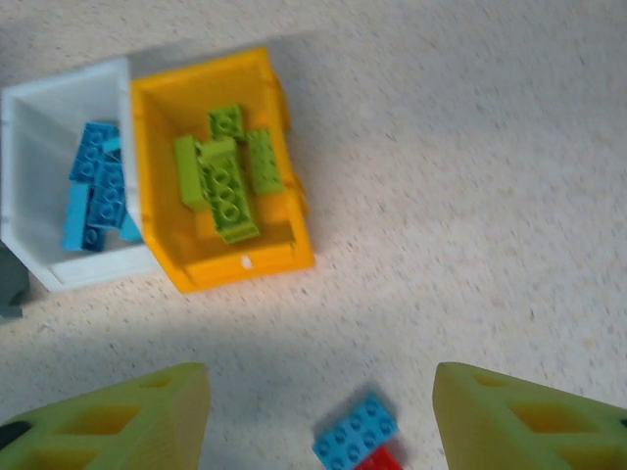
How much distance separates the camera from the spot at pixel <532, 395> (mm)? 71 millimeters
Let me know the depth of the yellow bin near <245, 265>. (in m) 0.315 meters
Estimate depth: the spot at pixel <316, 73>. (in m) 0.387 meters
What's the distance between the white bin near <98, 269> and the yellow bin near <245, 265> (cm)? 13.3 centimeters
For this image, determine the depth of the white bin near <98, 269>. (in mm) 333 millimeters
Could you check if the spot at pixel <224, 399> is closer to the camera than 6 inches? No
